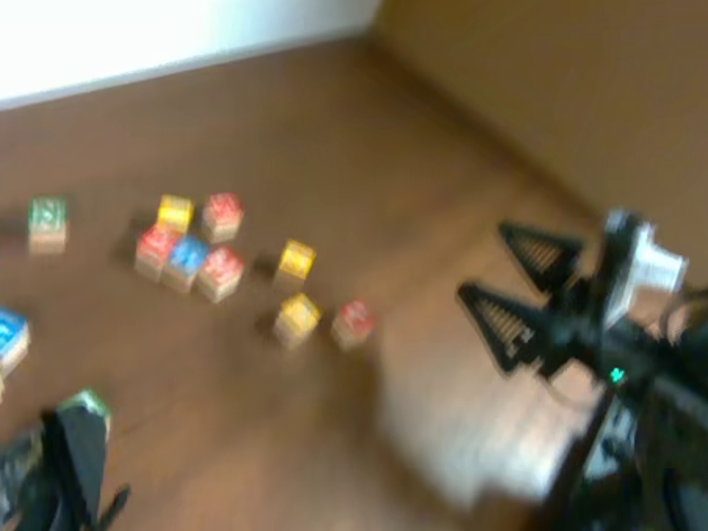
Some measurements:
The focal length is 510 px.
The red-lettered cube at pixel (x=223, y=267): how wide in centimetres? 4.9 cm
